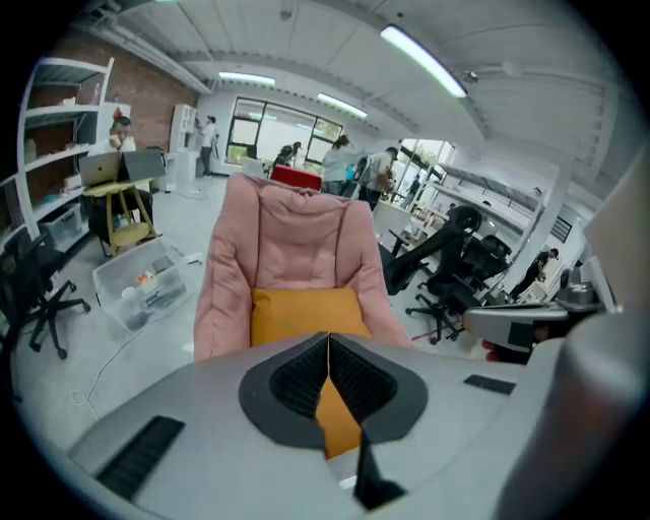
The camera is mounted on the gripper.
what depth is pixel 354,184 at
2072 mm.
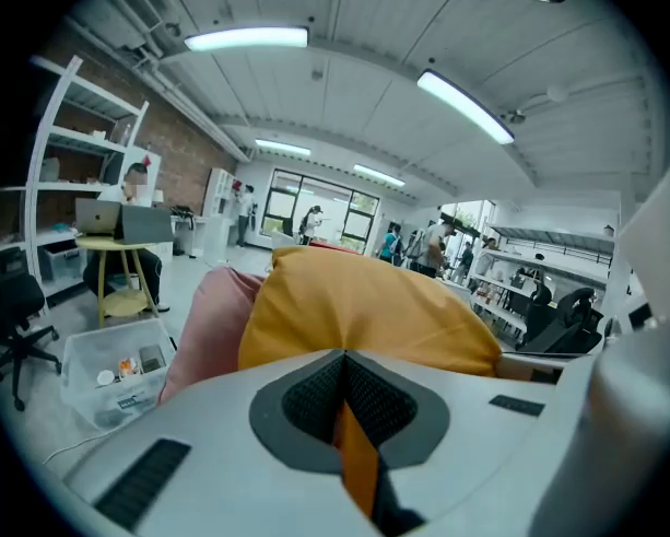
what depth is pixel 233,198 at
3849 mm.
